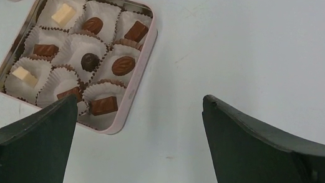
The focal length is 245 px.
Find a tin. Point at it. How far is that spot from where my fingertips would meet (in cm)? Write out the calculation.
Where the fingertips would meet: pixel (138, 99), depth ~ 14.9 cm
Tin: pixel (140, 70), depth ~ 34.0 cm
Forward = object depth - fingertip depth = 34.0 - 14.9 = 19.1 cm
Right of the fingertips ~ 0.0 cm
Down from the fingertips ~ -1.9 cm
Straight-line distance = sqrt(forward**2 + right**2 + down**2) = sqrt(19.1**2 + 0.0**2 + (-1.9)**2) = 19.2 cm
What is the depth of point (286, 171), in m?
0.063
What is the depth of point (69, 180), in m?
0.332
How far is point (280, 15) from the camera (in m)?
0.367
